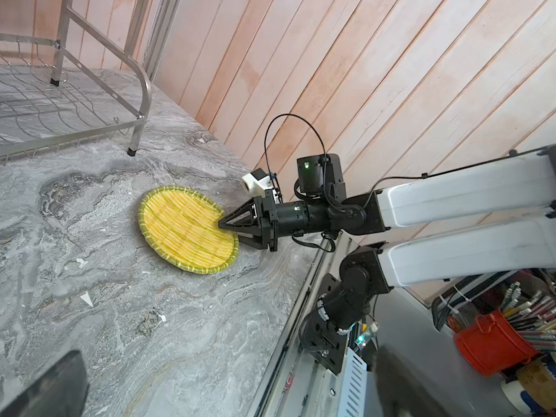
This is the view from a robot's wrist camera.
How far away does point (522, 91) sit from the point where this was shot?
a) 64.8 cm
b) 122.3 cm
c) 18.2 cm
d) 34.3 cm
a
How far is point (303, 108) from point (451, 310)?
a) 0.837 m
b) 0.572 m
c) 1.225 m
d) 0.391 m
b
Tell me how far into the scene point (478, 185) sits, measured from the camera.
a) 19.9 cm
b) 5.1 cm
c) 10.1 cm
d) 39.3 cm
d
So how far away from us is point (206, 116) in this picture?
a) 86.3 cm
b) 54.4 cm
a
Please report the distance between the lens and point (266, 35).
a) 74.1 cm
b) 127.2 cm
a
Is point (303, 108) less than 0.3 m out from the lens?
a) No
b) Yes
a
